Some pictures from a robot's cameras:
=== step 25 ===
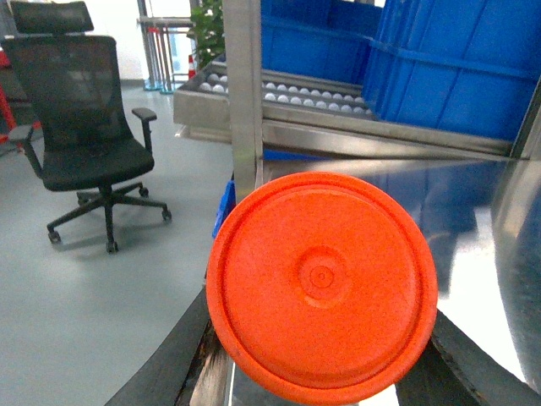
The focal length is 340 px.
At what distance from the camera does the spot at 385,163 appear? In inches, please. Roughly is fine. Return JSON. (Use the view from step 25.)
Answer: {"answer_in": 28}
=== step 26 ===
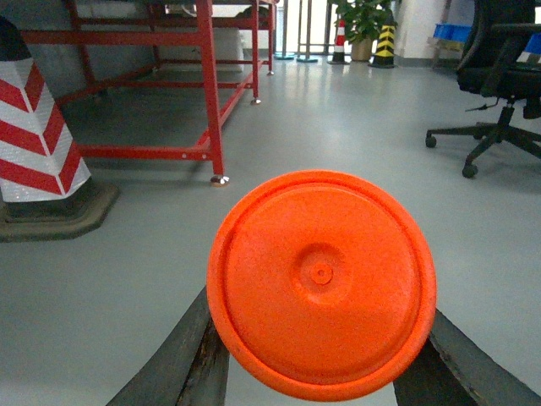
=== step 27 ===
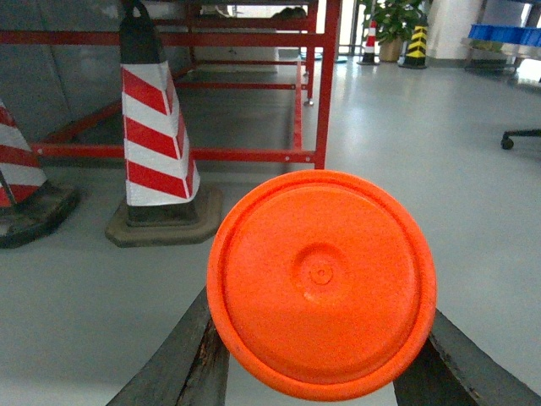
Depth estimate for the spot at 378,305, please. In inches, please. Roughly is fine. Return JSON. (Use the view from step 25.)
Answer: {"answer_in": 3}
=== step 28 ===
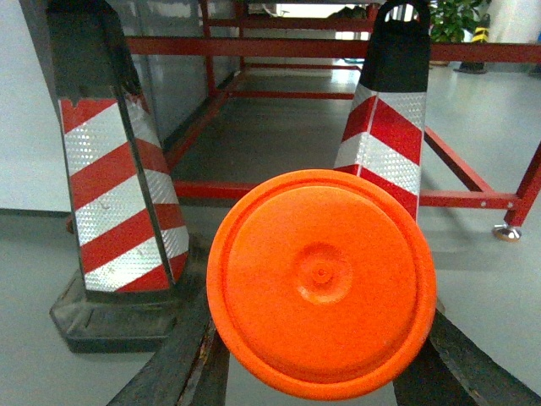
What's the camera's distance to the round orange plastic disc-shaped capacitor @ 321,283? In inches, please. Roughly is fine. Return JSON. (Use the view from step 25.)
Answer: {"answer_in": 3}
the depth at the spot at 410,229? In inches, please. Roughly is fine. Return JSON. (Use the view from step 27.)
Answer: {"answer_in": 3}
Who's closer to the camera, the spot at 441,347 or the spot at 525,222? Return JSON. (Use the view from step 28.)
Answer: {"answer": "spot at 441,347"}
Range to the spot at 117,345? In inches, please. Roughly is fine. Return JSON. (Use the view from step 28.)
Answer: {"answer_in": 28}
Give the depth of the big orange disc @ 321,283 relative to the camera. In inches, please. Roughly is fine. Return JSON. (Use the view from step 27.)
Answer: {"answer_in": 3}
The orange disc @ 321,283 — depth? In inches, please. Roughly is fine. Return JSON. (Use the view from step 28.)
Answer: {"answer_in": 3}
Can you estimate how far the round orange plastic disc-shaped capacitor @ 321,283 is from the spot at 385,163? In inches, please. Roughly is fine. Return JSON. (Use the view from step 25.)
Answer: {"answer_in": 28}
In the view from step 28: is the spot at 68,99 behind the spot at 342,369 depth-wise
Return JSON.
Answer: {"answer": true}
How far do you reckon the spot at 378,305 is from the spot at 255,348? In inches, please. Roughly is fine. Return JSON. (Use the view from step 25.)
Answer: {"answer_in": 1}
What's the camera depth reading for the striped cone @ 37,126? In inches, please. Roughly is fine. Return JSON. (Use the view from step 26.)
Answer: {"answer_in": 39}
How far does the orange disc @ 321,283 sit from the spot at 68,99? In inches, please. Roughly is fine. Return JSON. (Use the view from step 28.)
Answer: {"answer_in": 25}
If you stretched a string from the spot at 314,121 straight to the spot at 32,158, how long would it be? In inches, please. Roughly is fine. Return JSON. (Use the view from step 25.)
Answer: {"answer_in": 58}
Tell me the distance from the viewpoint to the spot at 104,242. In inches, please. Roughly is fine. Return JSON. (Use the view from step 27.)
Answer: {"answer_in": 42}
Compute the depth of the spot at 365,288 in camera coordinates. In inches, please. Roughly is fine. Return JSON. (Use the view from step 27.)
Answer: {"answer_in": 3}
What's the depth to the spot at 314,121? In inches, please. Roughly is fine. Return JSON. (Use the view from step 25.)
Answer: {"answer_in": 30}
